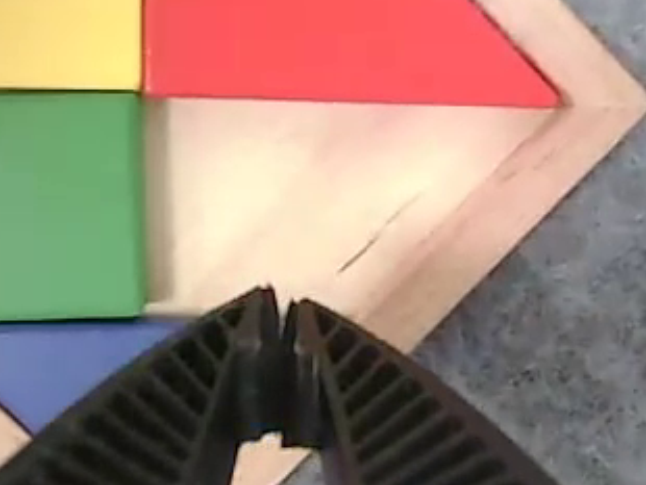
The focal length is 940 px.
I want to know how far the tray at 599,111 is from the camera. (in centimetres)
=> 16.4 cm
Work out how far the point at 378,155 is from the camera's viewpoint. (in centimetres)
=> 16.5 cm
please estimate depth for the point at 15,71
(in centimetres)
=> 14.9 cm
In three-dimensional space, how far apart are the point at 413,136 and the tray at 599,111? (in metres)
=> 0.032 m
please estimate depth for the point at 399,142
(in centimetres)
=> 16.5 cm
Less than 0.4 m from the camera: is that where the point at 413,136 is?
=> yes
